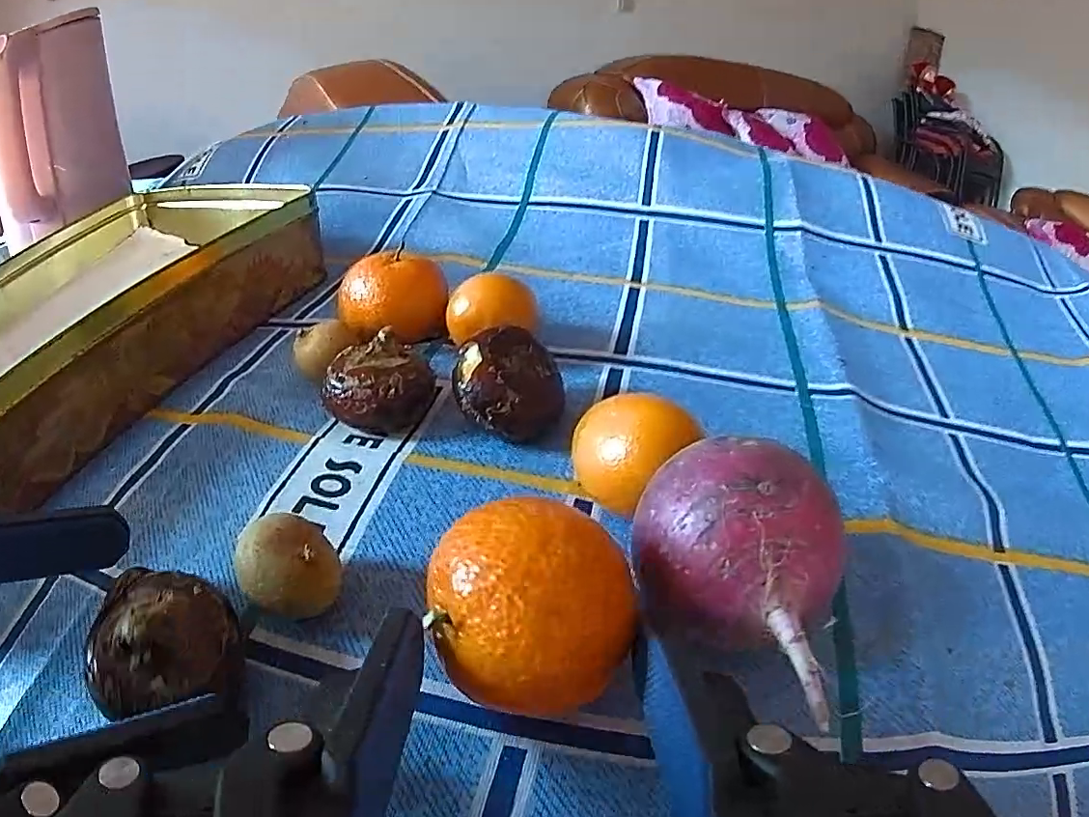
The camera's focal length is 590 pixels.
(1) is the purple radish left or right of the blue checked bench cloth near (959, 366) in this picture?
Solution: left
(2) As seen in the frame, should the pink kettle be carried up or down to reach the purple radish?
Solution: down
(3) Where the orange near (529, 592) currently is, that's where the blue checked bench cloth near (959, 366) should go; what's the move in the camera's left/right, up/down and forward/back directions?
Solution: left by 8.9 inches / down by 3.0 inches / back by 5.7 inches
